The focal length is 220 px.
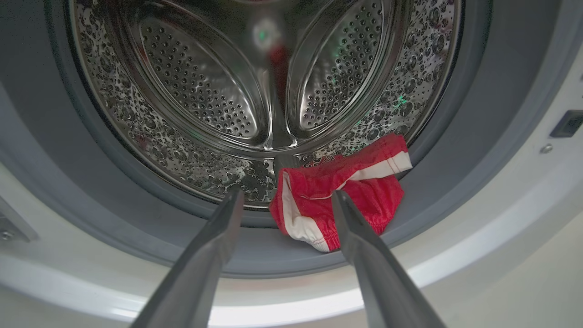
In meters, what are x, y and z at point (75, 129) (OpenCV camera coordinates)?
(-0.132, -0.017, 0.133)

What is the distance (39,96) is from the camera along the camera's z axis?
0.108 metres

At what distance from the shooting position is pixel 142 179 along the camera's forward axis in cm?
18.3

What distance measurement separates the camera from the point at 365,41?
399 mm

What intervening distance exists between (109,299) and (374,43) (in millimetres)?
495

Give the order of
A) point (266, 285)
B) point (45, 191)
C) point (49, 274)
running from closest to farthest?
point (45, 191) → point (49, 274) → point (266, 285)

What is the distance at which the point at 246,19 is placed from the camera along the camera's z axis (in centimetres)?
35.9

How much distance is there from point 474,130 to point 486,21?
0.071 m

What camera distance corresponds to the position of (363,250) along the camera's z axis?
0.068 metres

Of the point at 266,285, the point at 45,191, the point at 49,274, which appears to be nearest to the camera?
the point at 45,191

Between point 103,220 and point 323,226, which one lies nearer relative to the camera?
point 103,220

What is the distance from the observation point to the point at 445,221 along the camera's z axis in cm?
20.4

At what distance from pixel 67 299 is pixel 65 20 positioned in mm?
192

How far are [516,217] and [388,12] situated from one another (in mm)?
351

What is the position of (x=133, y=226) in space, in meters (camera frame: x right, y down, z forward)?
(-0.104, 0.046, 0.145)

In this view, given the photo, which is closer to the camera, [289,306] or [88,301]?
[88,301]

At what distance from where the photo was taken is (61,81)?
0.124 m

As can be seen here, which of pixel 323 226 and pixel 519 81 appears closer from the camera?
pixel 519 81

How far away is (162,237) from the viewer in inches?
6.22

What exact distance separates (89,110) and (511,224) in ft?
1.155

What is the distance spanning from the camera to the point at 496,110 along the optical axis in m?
0.138

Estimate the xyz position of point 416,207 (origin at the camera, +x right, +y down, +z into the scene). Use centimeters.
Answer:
(9.9, 3.9, 17.6)

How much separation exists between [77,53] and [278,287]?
0.249 m
